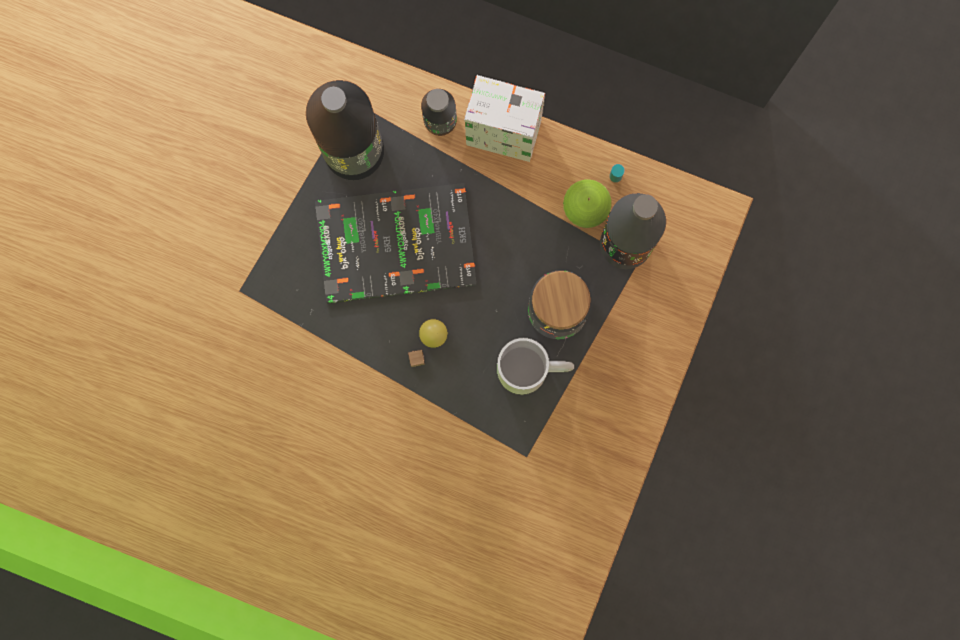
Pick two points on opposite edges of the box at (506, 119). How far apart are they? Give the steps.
Actual span ≈ 10.0 cm
Edge pixels: (467, 109), (538, 128)
Span in pixels = √((538 - 467)² + (128 - 109)²) = 73 px
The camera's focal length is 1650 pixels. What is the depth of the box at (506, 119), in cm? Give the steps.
Distance from the camera = focal length · actual span / span in pixels = 1650 · 10.0 / 73 = 226.0 cm
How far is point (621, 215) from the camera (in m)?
2.15
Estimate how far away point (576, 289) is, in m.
2.24
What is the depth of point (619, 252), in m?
2.24
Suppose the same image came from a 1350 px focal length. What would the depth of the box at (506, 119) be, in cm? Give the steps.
Distance from the camera = focal length · actual span / span in pixels = 1350 · 10.0 / 73 = 184.9 cm
